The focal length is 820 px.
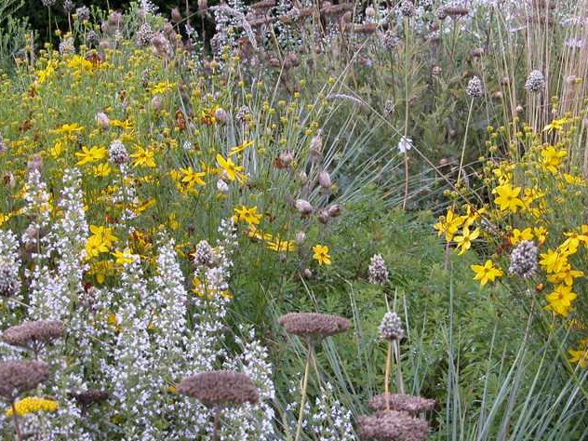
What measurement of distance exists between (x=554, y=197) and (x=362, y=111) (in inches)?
100

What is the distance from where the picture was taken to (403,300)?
9.14ft

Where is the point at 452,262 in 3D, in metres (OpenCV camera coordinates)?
(0.62, 0.17, 3.23)

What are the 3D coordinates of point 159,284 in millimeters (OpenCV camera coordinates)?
(-348, 165, 2133)

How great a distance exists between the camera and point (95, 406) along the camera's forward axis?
79.8 inches

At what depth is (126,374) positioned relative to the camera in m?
1.88

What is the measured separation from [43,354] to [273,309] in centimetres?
104

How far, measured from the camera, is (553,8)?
17.6 feet

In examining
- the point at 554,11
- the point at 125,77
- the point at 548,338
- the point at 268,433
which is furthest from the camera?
the point at 554,11

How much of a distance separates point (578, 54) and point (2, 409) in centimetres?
366

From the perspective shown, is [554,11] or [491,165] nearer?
[491,165]

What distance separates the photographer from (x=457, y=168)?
13.3ft

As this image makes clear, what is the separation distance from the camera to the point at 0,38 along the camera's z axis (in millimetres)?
6289

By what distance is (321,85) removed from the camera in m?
4.84

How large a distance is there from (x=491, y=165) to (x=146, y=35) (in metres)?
1.85

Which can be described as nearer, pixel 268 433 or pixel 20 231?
pixel 268 433

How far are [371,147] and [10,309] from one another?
2784mm

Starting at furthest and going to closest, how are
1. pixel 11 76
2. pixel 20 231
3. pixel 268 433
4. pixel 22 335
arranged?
1. pixel 11 76
2. pixel 20 231
3. pixel 268 433
4. pixel 22 335

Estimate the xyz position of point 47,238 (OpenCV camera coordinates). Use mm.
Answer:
(-798, 59, 2670)

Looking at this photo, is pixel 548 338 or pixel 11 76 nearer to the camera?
pixel 548 338

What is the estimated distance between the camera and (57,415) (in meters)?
1.84

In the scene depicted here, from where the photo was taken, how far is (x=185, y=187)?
2965mm

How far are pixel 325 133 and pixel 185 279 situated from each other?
2189mm
